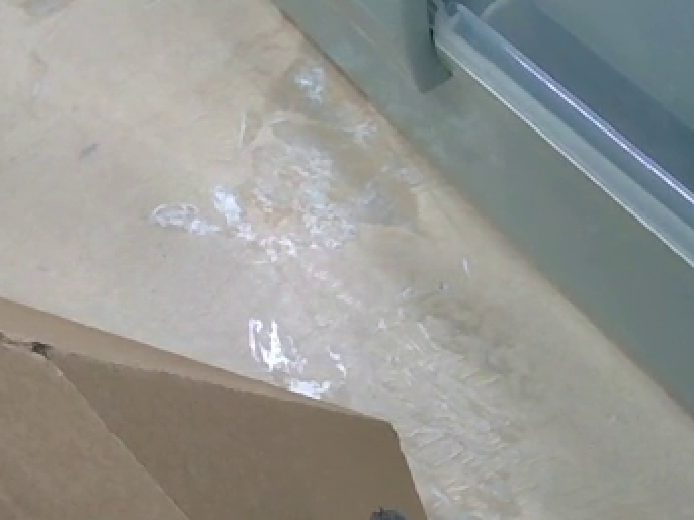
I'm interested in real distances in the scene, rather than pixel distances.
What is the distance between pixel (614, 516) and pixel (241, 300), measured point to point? 16.5 cm
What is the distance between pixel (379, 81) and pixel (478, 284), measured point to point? 8.9 cm
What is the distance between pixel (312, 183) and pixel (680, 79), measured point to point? 18.2 cm
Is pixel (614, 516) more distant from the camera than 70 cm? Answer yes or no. No
